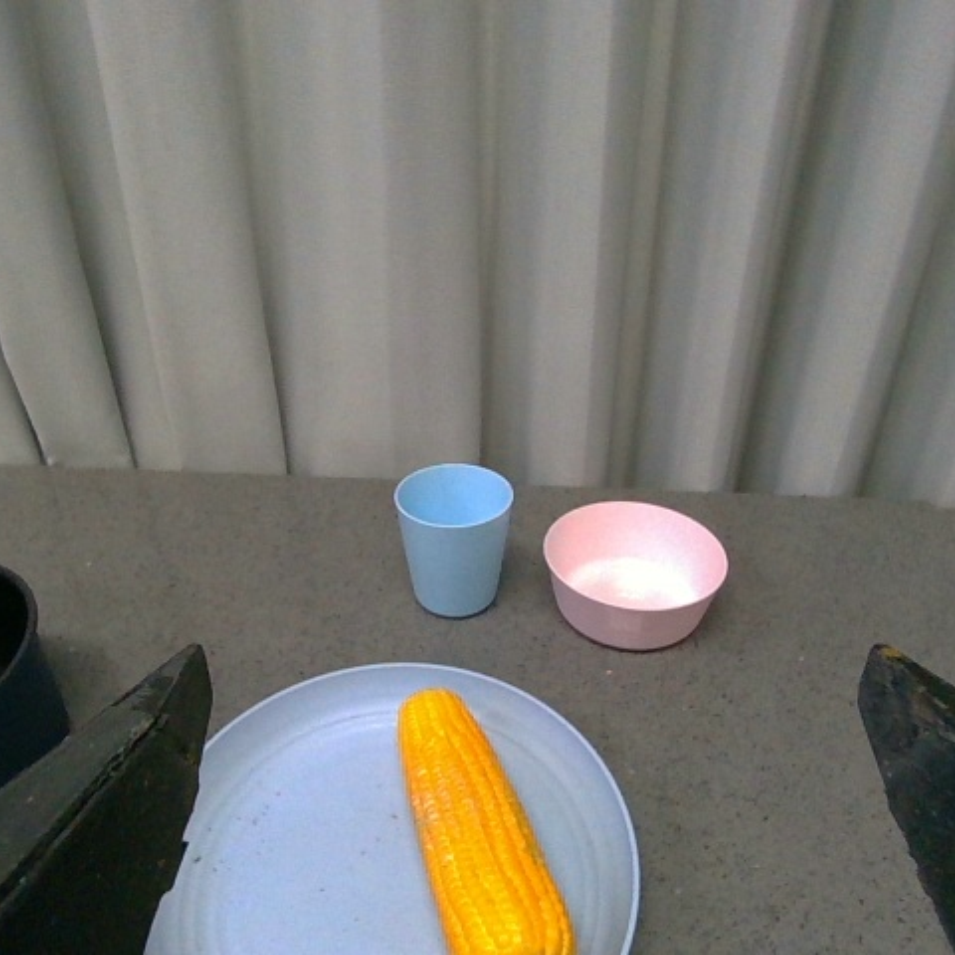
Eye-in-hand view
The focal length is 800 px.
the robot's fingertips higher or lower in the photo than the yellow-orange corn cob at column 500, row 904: Higher
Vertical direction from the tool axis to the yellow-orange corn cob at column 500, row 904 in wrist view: Down
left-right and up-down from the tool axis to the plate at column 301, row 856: Left 8.3 cm, then down 27.6 cm
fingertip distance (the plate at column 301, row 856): 33.2 cm
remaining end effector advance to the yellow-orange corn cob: 11.0 cm
